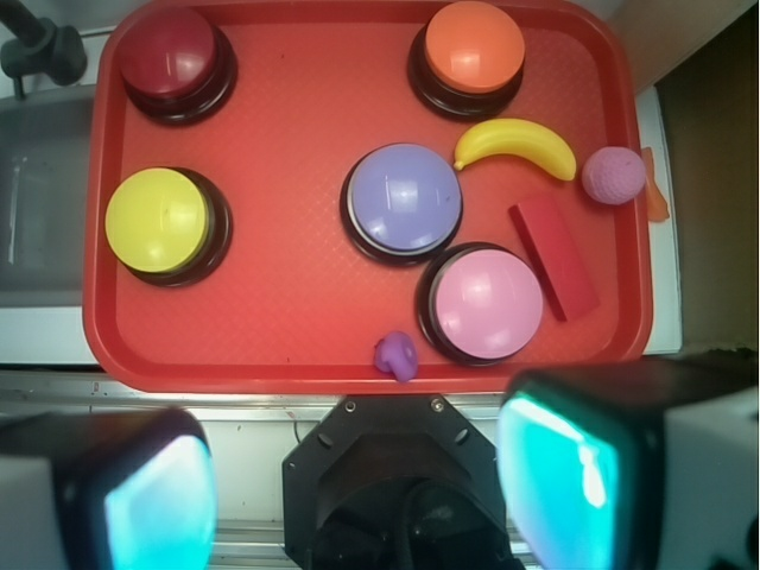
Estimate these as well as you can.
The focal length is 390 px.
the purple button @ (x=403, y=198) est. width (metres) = 0.078
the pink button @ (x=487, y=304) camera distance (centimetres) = 25.3
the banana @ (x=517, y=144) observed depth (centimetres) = 27.0
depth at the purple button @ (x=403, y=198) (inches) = 10.0
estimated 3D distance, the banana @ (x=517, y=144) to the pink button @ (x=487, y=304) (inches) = 4.6
